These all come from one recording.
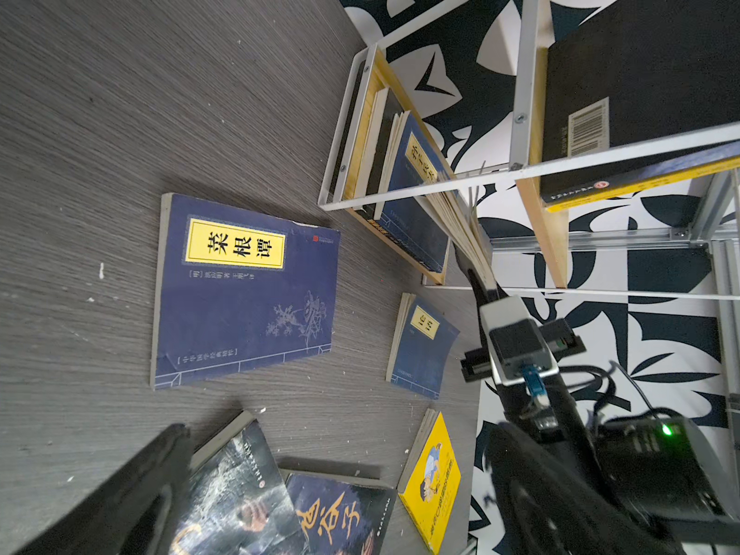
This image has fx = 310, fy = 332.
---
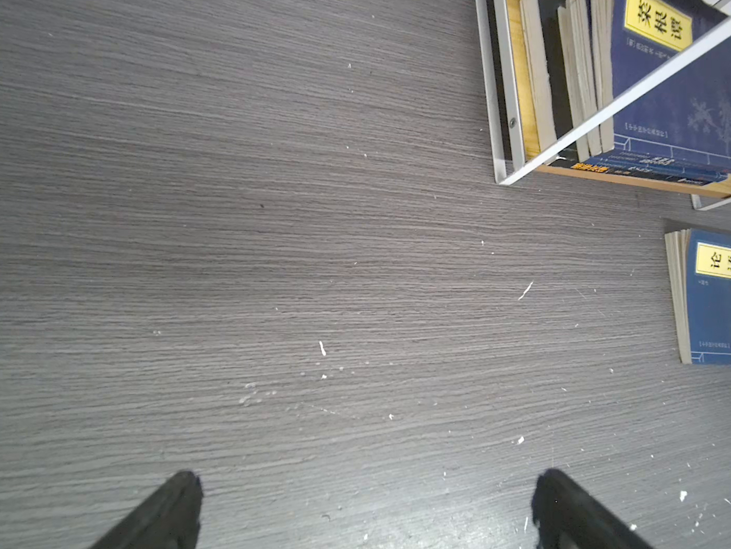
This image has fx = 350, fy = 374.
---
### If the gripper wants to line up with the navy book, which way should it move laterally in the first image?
Left

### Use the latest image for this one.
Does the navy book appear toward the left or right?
Right

